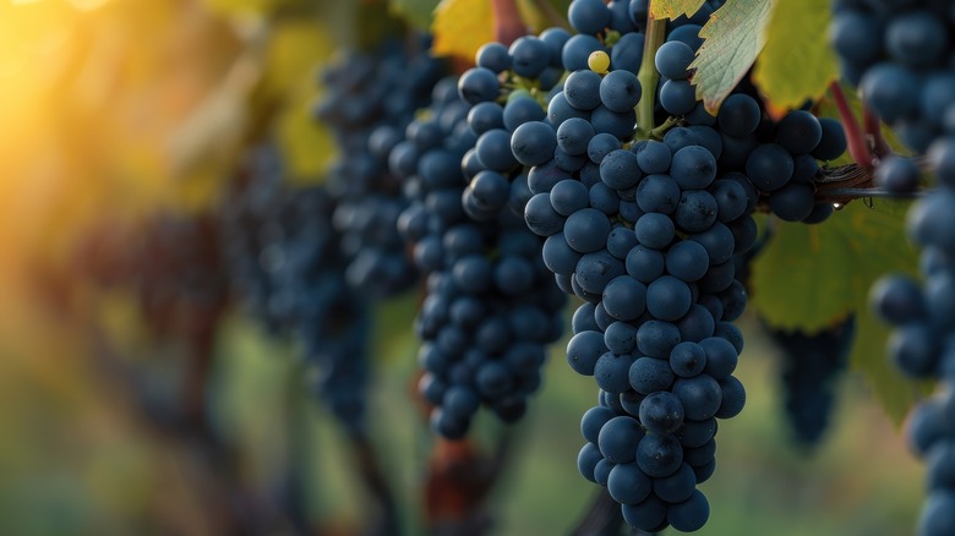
What gripper opening do I need for the green leaf at (840,285) (mm)? Answer in a sentence.
Answer:
The real width of the green leaf at (840,285) is roughly 81 mm.
Pick the farther one: the grape stem at (649,77) or the green leaf at (840,285). Answer in a sentence.
Answer:
Comparing the green leaf at (840,285) and the grape stem at (649,77), the more distant object is the green leaf.
